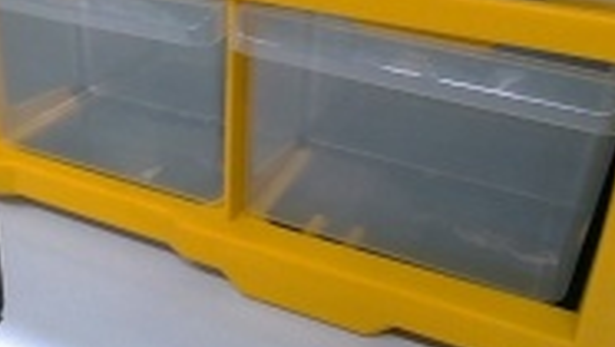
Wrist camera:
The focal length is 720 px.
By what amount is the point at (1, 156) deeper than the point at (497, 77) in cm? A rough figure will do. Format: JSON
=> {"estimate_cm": 10}
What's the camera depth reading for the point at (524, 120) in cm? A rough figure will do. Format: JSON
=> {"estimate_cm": 21}
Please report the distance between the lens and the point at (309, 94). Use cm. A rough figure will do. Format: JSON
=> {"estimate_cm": 24}
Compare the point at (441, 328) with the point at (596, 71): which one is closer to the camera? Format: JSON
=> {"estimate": "point at (596, 71)"}
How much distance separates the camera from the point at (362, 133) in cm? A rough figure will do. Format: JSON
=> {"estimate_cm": 23}
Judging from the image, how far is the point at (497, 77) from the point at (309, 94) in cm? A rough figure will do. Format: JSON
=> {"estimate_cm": 6}
